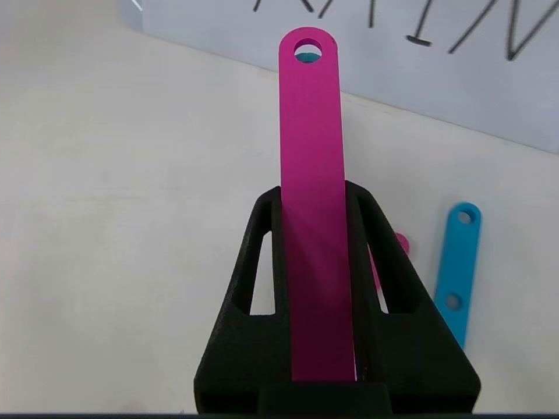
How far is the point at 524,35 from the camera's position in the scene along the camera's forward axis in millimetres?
206

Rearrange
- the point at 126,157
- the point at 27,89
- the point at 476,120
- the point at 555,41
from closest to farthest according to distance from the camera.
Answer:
the point at 555,41 < the point at 476,120 < the point at 126,157 < the point at 27,89

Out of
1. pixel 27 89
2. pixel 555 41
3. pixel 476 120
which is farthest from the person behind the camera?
pixel 27 89

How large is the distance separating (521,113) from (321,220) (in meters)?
0.181

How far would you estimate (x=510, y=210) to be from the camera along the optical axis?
226mm

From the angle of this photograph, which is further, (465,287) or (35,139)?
(35,139)

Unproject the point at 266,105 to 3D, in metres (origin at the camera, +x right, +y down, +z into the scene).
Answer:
(-0.009, -0.071, 0.263)

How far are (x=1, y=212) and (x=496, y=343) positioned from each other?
1.043 ft

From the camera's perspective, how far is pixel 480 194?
0.757 feet

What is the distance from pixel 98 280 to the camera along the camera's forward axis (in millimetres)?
235

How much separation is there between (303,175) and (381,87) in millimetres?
155

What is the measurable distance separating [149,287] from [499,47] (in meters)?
0.248

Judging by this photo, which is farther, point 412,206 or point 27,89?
point 27,89

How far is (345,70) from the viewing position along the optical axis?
9.88 inches

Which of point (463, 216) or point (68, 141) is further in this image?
point (68, 141)

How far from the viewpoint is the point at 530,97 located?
22.1 cm

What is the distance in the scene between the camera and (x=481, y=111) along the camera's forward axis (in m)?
0.235

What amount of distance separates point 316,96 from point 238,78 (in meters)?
0.160

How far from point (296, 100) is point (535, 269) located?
0.593 ft

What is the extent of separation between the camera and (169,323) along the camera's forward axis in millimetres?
223

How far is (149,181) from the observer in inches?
9.95

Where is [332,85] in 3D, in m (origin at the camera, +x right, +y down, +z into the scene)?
(0.018, -0.042, 0.128)

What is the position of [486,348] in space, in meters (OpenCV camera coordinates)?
(0.113, 0.076, 0.204)
